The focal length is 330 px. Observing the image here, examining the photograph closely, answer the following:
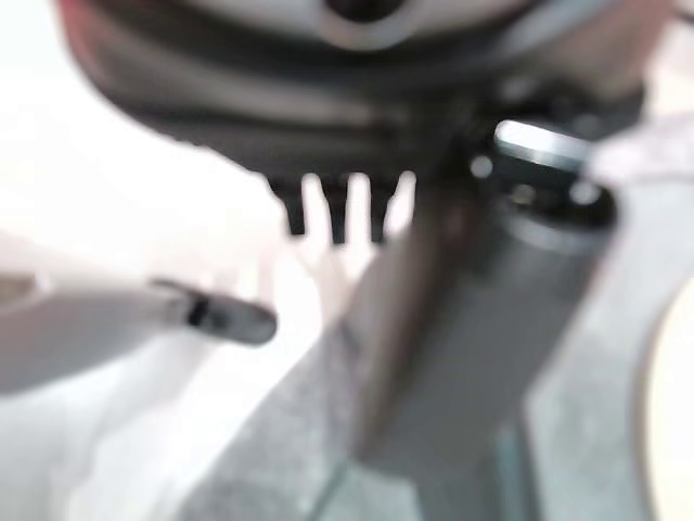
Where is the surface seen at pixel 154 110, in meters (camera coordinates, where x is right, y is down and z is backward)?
(-0.032, -0.025, -0.051)

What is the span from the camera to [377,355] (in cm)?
7.8

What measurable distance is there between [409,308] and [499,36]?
45 mm

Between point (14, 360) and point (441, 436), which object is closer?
point (441, 436)

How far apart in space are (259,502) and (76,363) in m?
0.338

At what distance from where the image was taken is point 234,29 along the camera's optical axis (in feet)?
0.134

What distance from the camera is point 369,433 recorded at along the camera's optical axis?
8.5 centimetres

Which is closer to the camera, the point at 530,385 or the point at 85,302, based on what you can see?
the point at 530,385

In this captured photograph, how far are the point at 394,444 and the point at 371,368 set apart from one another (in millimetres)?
20

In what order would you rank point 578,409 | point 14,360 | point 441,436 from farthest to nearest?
point 578,409, point 14,360, point 441,436

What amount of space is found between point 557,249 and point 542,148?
0.024m

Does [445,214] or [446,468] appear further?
[446,468]

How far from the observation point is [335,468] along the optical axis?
0.448 meters

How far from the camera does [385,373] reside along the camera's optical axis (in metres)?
0.074

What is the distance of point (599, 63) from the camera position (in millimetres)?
48

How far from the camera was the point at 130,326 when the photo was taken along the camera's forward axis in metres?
0.231

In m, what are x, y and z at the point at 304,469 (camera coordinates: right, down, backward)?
(-0.078, 0.261, -0.438)

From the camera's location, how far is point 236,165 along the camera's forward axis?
0.226ft

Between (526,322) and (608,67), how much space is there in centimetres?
4.1

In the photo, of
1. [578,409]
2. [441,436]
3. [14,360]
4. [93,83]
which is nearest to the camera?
[93,83]

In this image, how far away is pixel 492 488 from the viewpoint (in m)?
0.151

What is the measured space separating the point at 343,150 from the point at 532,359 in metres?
0.052

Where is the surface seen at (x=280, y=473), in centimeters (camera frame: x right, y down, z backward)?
(-10.8, 26.3, -43.1)
